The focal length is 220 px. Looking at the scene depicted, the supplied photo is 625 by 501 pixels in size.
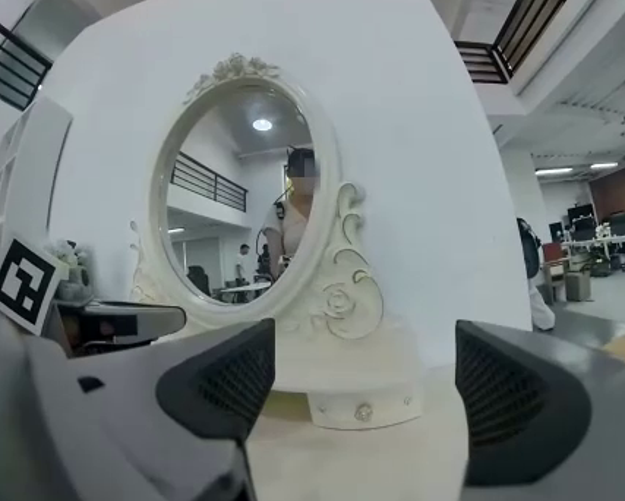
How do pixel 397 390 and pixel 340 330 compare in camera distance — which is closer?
pixel 397 390

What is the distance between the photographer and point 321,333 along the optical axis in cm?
43.1

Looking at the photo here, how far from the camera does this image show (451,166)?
0.406 metres

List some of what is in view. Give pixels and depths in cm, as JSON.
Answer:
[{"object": "small shut drawer", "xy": [362, 406], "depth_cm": 29.6}]

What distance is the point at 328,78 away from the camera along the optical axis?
457 mm

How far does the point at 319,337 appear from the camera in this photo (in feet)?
1.417

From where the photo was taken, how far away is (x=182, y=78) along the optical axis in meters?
0.543

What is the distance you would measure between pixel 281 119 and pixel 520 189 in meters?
4.585

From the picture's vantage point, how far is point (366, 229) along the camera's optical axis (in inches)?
16.79

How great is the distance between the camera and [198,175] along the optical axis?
1.883 ft

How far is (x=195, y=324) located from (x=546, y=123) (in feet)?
13.428

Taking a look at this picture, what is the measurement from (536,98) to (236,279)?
315.3 cm

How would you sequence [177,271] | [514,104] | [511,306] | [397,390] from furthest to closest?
[514,104]
[177,271]
[511,306]
[397,390]

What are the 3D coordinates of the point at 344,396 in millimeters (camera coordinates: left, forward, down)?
(-39, 305, 218)

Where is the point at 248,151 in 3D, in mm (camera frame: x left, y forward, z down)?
(175, 543, -249)

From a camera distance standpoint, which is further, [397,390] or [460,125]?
[460,125]

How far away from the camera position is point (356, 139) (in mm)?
441

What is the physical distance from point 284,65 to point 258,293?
0.578m
